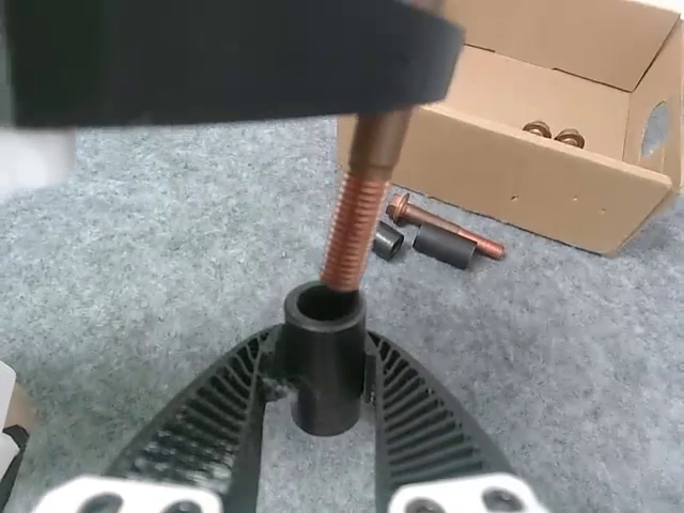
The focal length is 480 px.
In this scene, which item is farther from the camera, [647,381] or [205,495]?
[647,381]

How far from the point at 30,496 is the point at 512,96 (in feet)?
1.292

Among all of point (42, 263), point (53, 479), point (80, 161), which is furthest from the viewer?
point (80, 161)

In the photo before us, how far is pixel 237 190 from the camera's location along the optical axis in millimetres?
314

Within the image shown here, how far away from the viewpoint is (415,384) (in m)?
0.101

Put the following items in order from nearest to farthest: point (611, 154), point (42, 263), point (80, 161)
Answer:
point (42, 263) < point (80, 161) < point (611, 154)

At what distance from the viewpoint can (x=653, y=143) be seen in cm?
30.8

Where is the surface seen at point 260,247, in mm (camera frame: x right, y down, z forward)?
(-55, -6, 289)

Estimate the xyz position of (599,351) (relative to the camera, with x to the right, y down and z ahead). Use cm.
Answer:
(13.5, 5.1, 26.4)

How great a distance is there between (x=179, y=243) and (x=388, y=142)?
8.79 inches

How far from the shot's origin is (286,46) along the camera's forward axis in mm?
51

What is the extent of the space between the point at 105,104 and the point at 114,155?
0.318 m

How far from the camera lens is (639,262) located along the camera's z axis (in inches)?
11.83

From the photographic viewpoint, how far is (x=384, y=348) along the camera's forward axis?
113 mm

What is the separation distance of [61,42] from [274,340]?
0.081 meters

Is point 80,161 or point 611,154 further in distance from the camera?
point 611,154

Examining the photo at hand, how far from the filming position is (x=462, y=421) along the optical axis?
0.088 metres

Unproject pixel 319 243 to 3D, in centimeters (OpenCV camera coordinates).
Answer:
(-2.0, -0.8, 29.4)

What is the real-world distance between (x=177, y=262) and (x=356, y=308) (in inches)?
7.92

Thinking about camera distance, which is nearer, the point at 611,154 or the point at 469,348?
the point at 469,348

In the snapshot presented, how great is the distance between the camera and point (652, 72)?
36.0cm

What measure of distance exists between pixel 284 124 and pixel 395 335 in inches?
7.07

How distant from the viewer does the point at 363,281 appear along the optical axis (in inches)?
11.07
